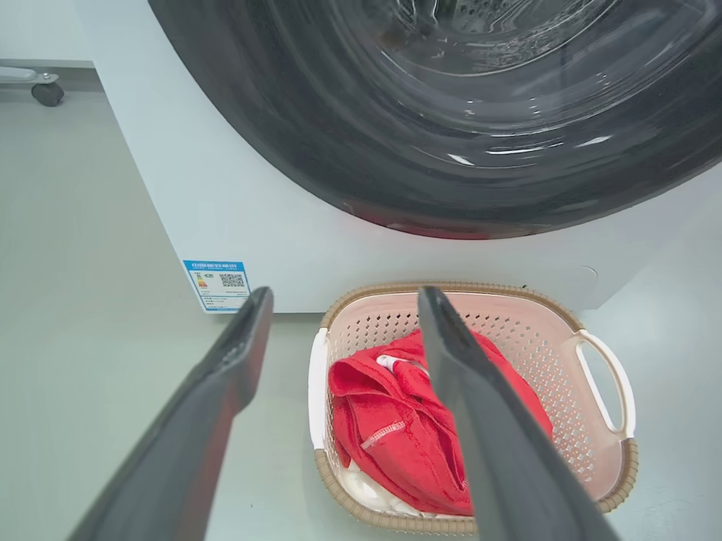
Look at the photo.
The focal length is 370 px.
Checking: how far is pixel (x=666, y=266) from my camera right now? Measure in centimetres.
Its depth is about 76.4 centimetres.
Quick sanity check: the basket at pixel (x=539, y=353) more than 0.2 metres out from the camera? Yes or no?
yes
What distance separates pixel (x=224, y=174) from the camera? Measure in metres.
Its depth is about 0.342 metres.
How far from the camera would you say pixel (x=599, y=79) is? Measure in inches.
About 12.3 inches from the camera.
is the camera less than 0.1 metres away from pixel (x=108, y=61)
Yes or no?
no
